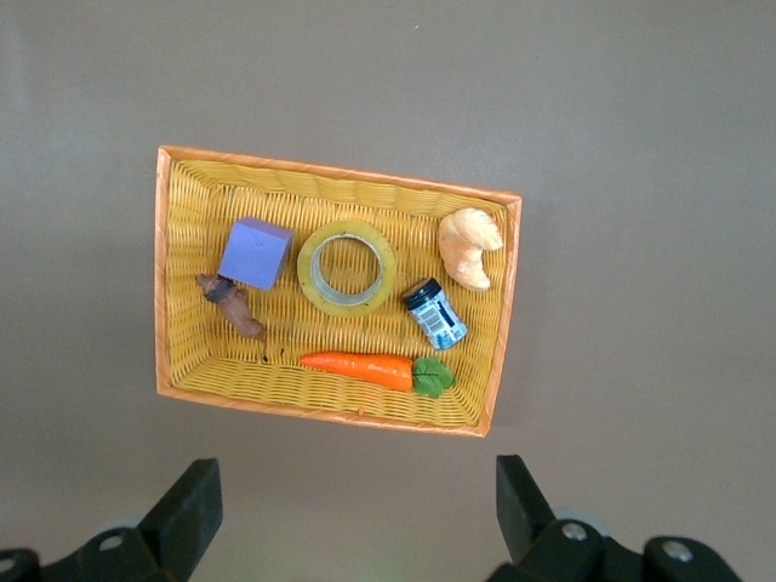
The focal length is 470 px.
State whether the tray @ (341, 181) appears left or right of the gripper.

left

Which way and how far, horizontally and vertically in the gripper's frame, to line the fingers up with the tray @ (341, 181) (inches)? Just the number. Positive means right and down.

[-1.5, -5.5]

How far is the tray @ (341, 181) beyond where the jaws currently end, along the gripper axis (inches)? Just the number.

14.2

